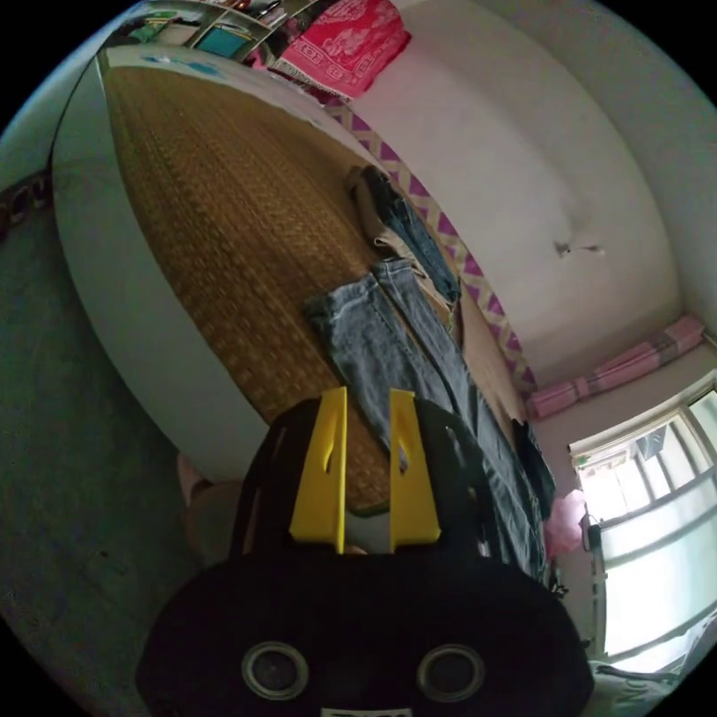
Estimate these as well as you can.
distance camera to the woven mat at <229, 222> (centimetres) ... 25.1
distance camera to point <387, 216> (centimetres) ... 45.9
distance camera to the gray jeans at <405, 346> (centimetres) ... 42.8
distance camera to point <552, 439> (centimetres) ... 164.6
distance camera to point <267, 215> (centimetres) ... 30.7
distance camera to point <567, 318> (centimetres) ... 172.1
